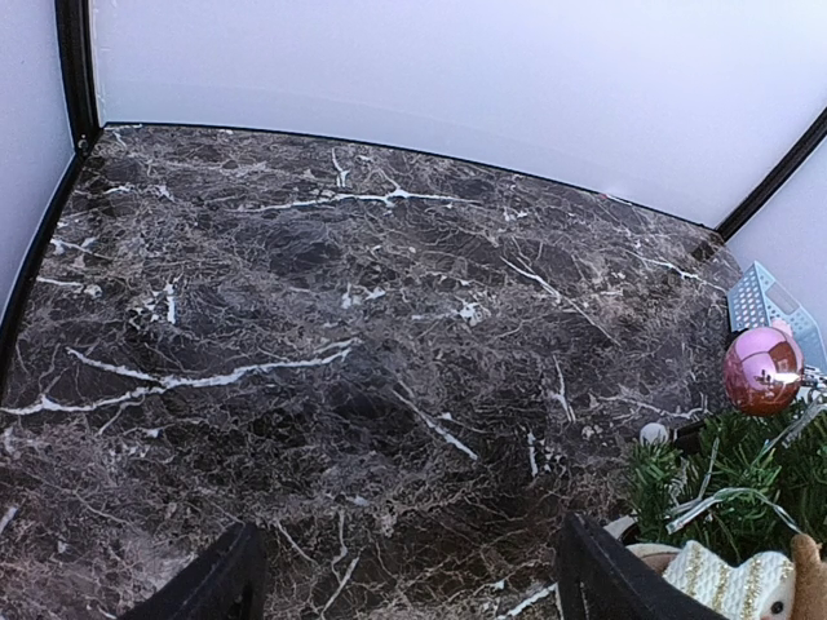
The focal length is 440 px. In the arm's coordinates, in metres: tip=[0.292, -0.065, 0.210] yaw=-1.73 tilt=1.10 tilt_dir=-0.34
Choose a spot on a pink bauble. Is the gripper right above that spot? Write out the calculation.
Pink bauble: pixel (765, 361)
Going straight down, the gripper lands at: (306, 577)
Gap right in the picture ≈ 0.183 m
Gap up in the picture ≈ 0.068 m
Picture right, in the arm's axes = (cos(yaw), sin(yaw)) = (cos(-1.73), sin(-1.73)) = (-0.159, -0.987)
Picture up, in the arm's axes = (-sin(yaw), cos(yaw)) = (0.987, -0.159)
Move = gap right × picture right + gap up × picture up = 0.183 × (-0.159, -0.987) + 0.068 × (0.987, -0.159) = (0.038, -0.191) m
Target = tip + move = (0.292, -0.065) + (0.038, -0.191) = (0.330, -0.256) m
Distance to move = √(0.038² + (-0.191)²) = 0.195 m
Lined up (within 0.02 m)? 0.195 ≥ 0.02, so no
